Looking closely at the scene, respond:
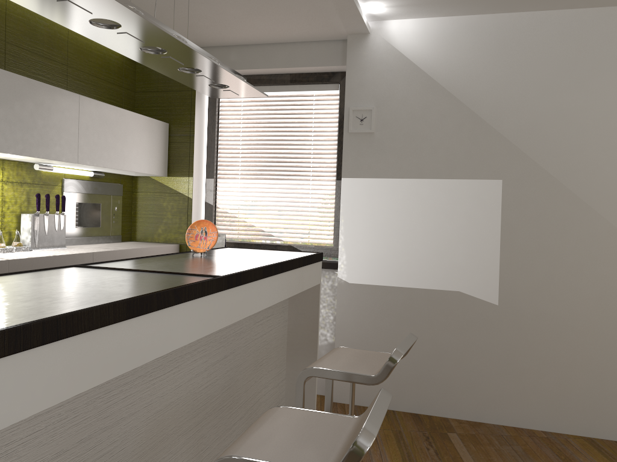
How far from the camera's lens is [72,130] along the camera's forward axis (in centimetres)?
328

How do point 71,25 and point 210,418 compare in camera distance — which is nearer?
point 71,25

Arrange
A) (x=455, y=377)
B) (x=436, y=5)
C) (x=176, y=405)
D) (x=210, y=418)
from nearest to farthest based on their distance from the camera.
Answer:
(x=176, y=405) → (x=210, y=418) → (x=436, y=5) → (x=455, y=377)

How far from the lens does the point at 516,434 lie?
3.45 m

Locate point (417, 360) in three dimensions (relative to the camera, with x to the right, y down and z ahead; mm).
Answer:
(766, 909, 3742)

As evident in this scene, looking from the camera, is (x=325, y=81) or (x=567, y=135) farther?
(x=325, y=81)

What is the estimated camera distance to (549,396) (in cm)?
351

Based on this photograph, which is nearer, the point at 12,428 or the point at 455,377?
the point at 12,428

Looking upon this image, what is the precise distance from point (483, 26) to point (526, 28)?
0.27 meters

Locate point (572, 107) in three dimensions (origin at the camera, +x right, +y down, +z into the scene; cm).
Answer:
(169, -79, 344)

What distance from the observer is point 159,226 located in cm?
440

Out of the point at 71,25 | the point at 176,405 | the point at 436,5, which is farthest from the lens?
the point at 436,5

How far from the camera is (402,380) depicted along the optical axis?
3773mm

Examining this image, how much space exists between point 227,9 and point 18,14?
1262 mm

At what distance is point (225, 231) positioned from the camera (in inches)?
176

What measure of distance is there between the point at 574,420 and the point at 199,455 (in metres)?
2.50

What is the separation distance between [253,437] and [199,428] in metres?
0.89

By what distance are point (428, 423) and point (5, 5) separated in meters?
3.71

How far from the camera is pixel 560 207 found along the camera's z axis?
3.47 meters

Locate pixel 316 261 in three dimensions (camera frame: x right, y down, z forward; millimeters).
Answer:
(49, 184, 3236)

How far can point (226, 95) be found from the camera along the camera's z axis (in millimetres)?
2825

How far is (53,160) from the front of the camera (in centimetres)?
318

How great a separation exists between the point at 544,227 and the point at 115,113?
2.98 meters
